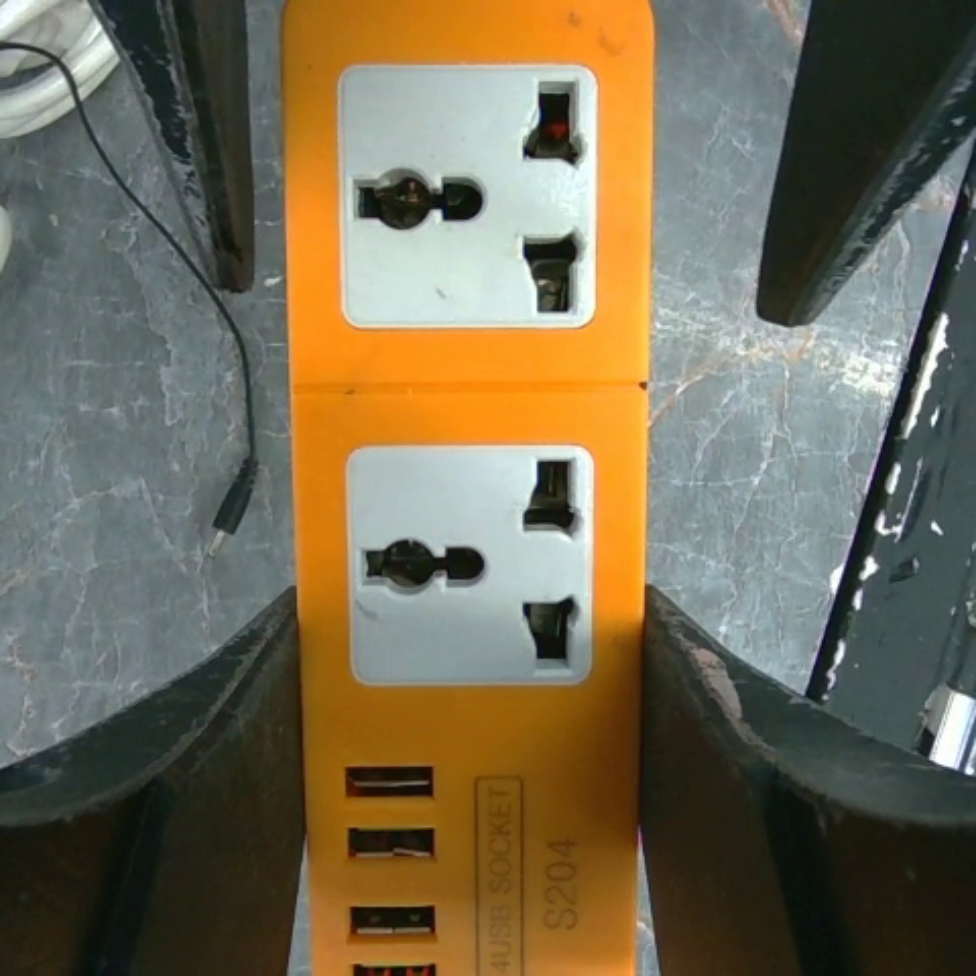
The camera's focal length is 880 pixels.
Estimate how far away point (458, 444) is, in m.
0.12
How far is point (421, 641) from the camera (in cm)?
12.1
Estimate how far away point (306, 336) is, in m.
0.12
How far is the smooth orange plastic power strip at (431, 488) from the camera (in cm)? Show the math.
Actual size ≈ 4.7 cm
Endpoints: (295, 488), (645, 488)
Apparent size = 645 - 295 = 350 px
Distance = focal length * actual size / apparent size = 880 * 4.7 / 350 = 11.8 cm
